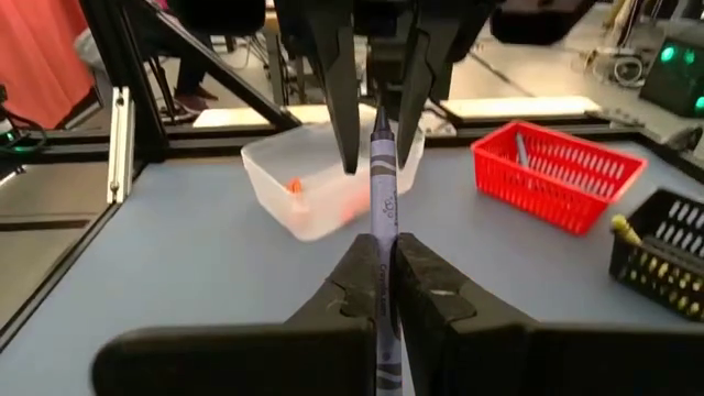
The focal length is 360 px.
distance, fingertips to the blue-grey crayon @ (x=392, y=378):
3.3cm.
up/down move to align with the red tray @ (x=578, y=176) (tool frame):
Down 7.3cm.
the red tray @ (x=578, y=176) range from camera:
43.1cm.
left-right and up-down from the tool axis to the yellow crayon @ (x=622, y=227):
Right 20.8cm, down 6.9cm.
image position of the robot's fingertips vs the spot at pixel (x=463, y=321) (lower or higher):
Higher.
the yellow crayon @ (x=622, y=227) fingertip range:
27.5cm.
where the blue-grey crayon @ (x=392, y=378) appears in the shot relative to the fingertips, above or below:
Below.
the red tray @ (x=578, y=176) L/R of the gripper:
Right.
